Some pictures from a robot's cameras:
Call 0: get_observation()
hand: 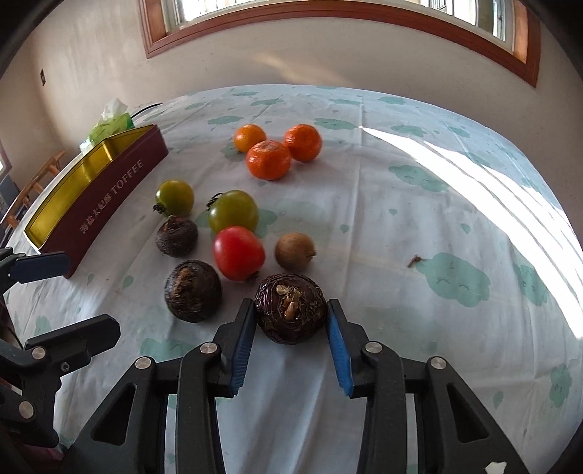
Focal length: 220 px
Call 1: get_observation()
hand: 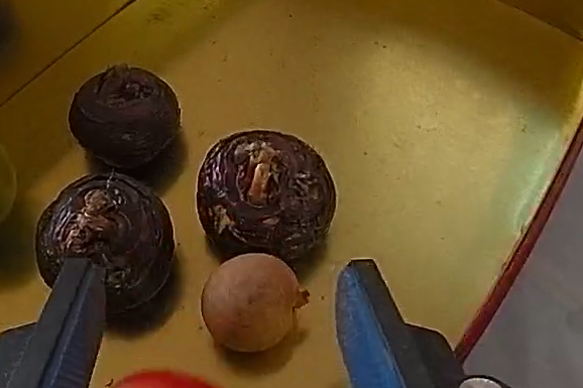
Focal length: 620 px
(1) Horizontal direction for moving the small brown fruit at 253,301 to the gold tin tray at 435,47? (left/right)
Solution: Right.
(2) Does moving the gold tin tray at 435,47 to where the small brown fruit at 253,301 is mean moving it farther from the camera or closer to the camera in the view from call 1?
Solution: Closer.
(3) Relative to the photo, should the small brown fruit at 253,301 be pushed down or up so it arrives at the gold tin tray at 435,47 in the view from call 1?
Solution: Up.
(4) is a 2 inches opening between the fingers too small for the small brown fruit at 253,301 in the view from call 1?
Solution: Nope.
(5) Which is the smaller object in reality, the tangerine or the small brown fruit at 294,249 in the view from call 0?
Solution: The small brown fruit.
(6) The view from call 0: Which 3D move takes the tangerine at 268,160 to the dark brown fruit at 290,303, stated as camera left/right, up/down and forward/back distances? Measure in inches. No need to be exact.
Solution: Right: 1 inch / down: 4 inches / back: 3 inches.
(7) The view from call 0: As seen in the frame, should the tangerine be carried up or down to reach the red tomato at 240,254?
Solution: Down.
